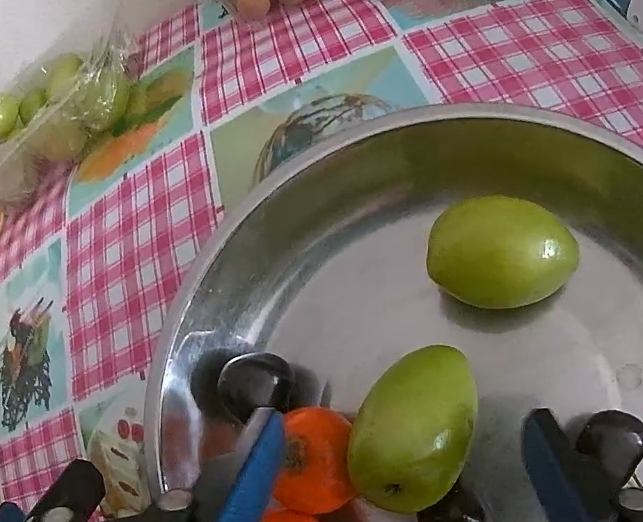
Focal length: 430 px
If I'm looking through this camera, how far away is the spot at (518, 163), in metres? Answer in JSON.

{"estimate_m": 0.150}

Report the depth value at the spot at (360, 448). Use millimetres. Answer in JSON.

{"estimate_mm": 114}

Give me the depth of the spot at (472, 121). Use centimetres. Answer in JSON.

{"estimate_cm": 14.8}

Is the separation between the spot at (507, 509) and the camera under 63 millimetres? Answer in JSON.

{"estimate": false}

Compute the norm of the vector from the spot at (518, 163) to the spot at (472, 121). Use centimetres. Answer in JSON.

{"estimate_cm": 2.4}

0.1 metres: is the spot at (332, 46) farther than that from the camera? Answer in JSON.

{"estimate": true}

